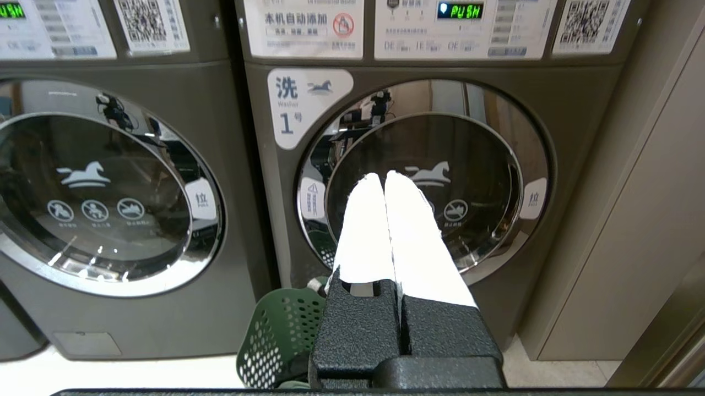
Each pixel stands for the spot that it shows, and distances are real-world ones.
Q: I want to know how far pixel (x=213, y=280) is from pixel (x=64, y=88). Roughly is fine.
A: 0.51 m.
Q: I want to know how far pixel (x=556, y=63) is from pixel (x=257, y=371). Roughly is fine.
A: 0.88 m.
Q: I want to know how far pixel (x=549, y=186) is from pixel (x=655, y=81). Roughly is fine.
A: 0.25 m.
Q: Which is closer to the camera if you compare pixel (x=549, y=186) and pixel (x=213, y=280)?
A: Pixel (x=549, y=186).
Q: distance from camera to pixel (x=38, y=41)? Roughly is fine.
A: 0.57 m.
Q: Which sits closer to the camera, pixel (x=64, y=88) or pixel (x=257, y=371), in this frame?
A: Pixel (x=64, y=88).
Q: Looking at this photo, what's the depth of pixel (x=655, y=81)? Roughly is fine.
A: 0.64 m.
